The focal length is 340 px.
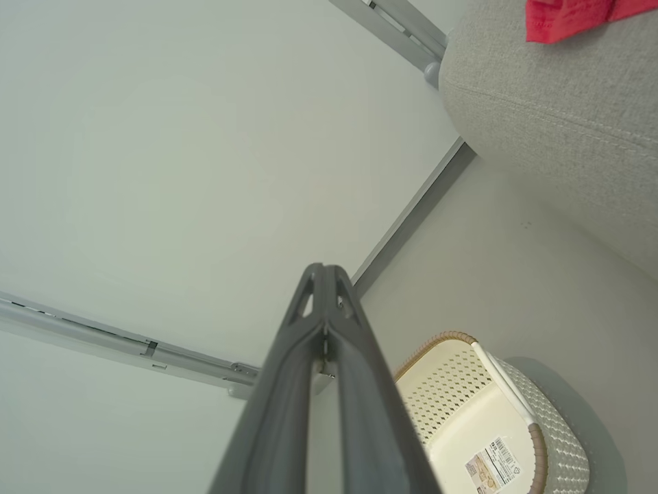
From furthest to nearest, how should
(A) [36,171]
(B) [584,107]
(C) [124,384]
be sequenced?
(C) [124,384] → (A) [36,171] → (B) [584,107]

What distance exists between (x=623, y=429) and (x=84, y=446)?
3.383ft

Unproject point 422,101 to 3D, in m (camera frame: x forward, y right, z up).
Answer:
(0.715, 0.197, 0.308)

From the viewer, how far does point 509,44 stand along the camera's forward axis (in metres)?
0.30

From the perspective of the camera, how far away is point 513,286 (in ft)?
1.93

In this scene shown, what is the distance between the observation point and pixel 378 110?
0.71m

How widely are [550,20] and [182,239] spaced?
0.78m

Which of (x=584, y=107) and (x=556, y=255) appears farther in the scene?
(x=556, y=255)

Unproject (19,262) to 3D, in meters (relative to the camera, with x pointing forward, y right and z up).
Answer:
(0.773, -0.765, -0.038)

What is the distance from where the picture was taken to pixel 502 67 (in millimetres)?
304

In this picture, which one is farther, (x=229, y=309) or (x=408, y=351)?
(x=229, y=309)

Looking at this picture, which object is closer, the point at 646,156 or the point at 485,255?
the point at 646,156

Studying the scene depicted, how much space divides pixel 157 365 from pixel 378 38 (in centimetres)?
92.4

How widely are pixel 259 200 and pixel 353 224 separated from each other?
0.24 meters

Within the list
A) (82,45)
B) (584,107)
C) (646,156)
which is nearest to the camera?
(646,156)

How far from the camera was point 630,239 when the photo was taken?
0.804ft

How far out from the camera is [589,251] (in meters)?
0.50

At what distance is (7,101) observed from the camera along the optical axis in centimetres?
60.0

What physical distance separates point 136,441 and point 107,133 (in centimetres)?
68.7

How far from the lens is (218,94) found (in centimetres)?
65.5

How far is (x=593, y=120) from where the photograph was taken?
217mm

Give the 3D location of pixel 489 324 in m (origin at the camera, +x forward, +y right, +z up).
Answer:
(0.599, 0.281, -0.135)

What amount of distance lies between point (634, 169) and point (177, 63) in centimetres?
69.8
